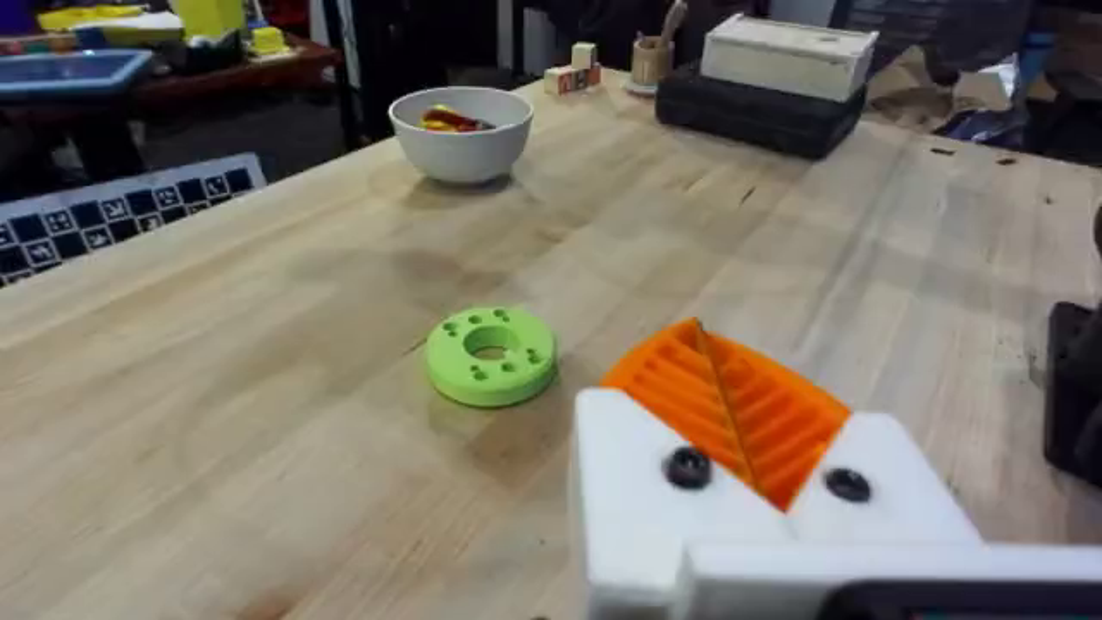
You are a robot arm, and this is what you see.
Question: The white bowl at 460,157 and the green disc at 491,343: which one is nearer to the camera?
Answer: green disc

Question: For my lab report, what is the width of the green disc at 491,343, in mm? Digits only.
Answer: 84

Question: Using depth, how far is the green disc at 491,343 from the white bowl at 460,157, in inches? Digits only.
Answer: 9.9

